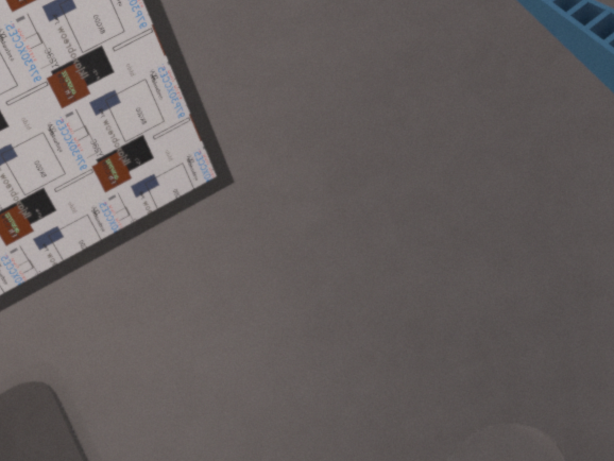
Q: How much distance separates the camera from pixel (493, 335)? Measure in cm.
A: 71.2 cm
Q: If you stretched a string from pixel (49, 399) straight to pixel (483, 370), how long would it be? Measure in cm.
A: 29.5 cm
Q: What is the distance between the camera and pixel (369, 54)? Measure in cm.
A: 97.0 cm
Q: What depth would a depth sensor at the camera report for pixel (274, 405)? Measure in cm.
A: 71.8 cm
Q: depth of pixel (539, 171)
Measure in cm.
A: 80.9 cm
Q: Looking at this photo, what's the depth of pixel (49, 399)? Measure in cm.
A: 75.9 cm
